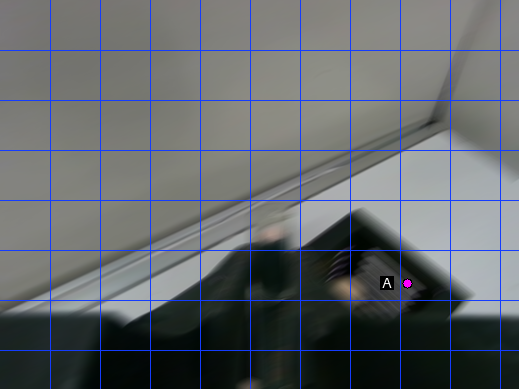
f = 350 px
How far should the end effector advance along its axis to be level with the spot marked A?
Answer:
2.0 inches.
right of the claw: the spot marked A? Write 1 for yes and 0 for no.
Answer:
1
